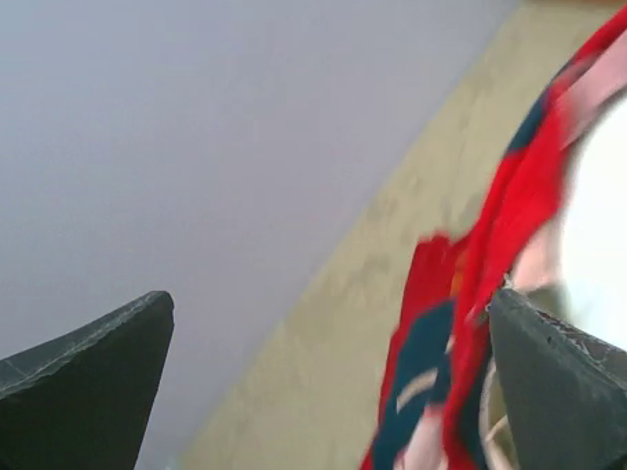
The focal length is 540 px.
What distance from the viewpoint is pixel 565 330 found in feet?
0.35

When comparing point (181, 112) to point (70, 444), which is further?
point (181, 112)

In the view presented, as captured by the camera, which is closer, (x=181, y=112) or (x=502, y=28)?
(x=181, y=112)

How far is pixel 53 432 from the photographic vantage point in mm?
95

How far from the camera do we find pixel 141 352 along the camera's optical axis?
132 mm

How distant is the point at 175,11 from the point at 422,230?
437 mm

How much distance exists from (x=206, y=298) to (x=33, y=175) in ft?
0.94

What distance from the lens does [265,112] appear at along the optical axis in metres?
0.74

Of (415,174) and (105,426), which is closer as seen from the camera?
(105,426)

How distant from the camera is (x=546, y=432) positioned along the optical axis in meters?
0.10

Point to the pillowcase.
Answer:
(491,277)

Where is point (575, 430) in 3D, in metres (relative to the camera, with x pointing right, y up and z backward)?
(0.045, -0.034, -0.090)

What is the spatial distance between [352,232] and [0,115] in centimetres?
50.0

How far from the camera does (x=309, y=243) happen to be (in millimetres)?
866

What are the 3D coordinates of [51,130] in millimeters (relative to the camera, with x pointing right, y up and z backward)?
(-289, 117, -613)

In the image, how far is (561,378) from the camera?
0.314 ft

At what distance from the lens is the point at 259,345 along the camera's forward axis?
87.1 cm

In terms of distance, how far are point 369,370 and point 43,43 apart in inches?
21.36
